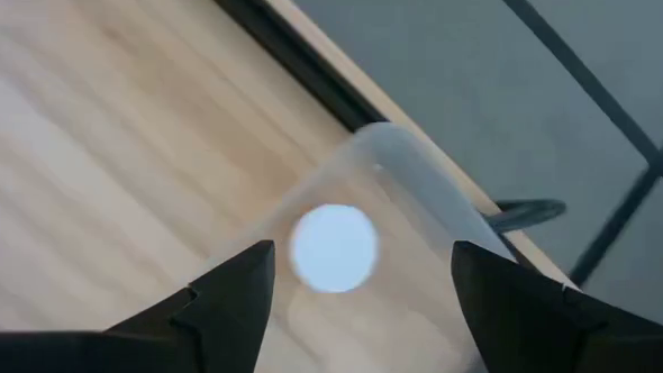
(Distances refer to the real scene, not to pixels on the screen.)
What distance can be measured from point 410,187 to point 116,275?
0.679 feet

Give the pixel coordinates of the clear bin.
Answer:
(427,190)

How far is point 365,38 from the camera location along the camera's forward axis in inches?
43.01

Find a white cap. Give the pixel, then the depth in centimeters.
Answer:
(335, 248), 18.5 centimeters

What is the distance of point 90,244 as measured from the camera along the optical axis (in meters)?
0.229

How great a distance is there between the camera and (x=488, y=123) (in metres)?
1.162

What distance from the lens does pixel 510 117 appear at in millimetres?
1179

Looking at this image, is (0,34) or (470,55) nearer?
(0,34)

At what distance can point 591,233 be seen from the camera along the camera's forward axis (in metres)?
1.205

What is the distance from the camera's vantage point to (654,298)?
4.023 feet

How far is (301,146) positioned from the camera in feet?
0.852

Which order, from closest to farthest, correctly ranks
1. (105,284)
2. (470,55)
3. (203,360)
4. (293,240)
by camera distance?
(203,360), (293,240), (105,284), (470,55)

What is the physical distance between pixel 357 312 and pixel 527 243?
0.143 meters

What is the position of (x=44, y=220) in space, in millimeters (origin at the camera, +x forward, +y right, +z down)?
(226, -179, 21)

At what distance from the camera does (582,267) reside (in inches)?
46.74

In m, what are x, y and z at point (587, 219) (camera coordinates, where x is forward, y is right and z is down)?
(1.205, 0.857, 0.111)

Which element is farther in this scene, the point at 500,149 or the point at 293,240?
the point at 500,149

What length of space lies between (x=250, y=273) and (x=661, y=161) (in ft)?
5.537

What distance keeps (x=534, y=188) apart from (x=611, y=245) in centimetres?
34.9
